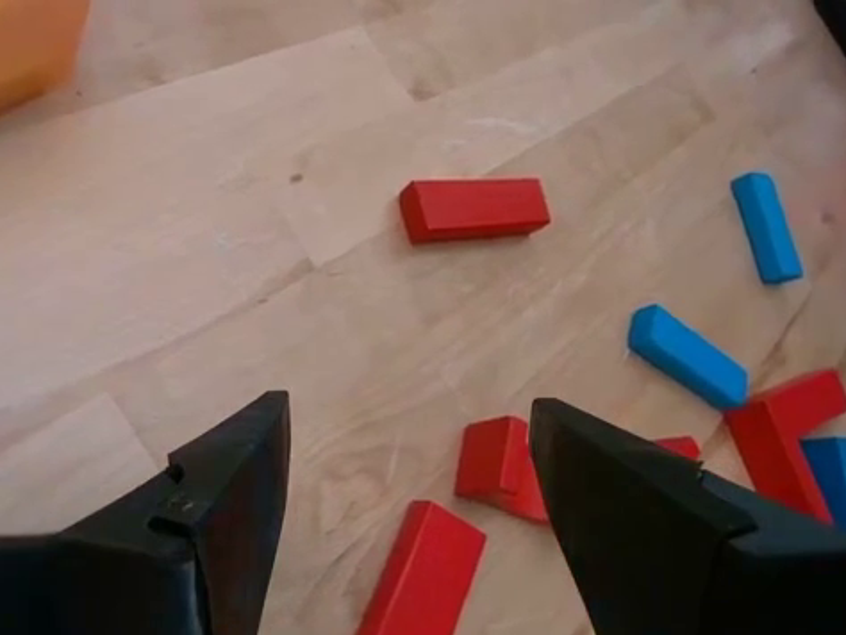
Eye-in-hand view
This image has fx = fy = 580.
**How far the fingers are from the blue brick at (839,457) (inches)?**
13.3 inches.

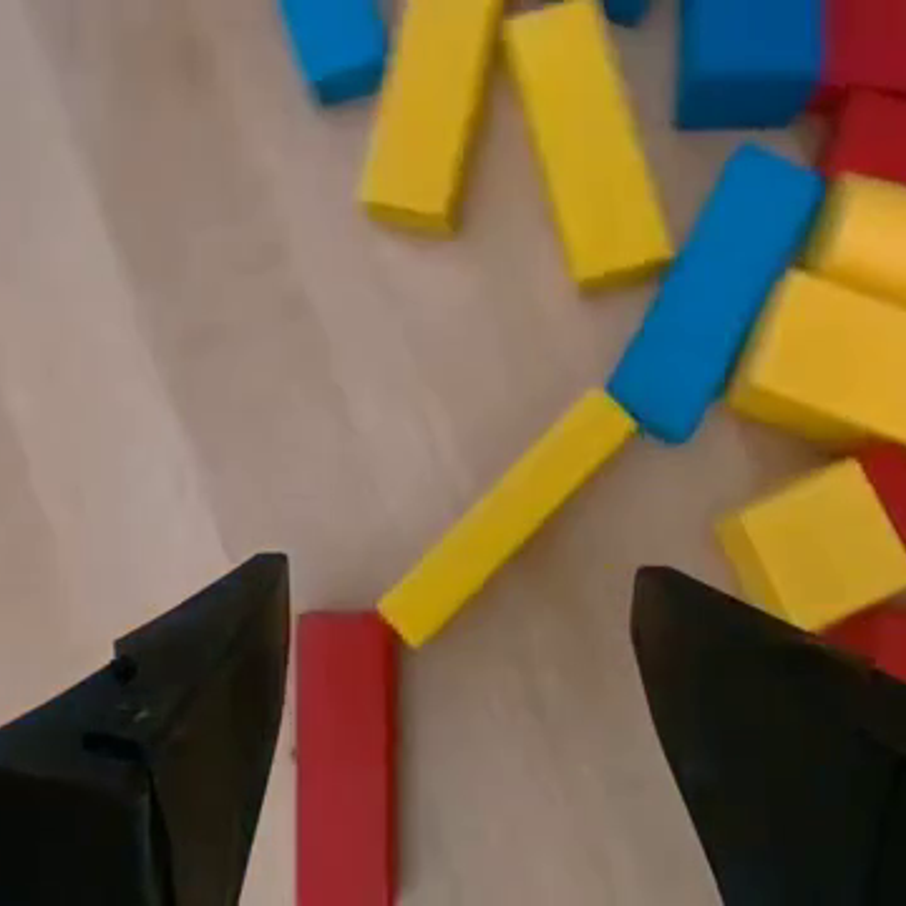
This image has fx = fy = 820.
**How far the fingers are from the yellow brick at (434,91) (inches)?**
6.4 inches.

